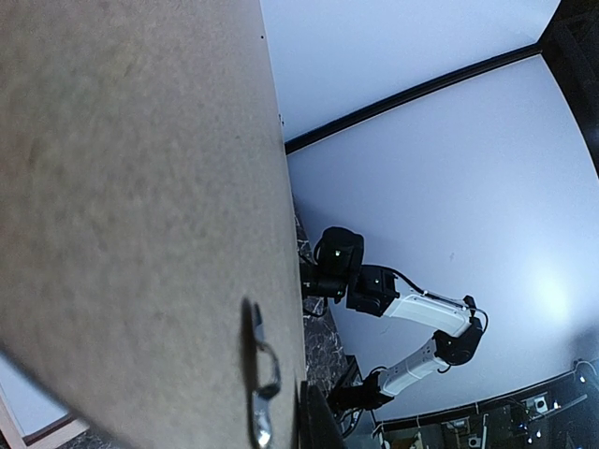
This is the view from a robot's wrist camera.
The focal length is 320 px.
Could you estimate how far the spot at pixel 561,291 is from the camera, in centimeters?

From the lens, the spot at pixel 561,291 is about 72.4 centimeters away.

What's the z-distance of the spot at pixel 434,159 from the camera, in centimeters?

The spot at pixel 434,159 has a depth from the camera of 89.2 centimeters.

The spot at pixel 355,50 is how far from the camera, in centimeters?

Looking through the camera, the spot at pixel 355,50 is about 62.1 centimeters away.

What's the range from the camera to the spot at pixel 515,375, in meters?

Along the camera's viewing axis, the spot at pixel 515,375 is 0.772 meters out.

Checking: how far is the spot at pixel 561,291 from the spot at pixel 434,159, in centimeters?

A straight line from the spot at pixel 561,291 to the spot at pixel 434,159 would be 58.2 centimeters long.

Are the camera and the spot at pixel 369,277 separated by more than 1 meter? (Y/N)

N.

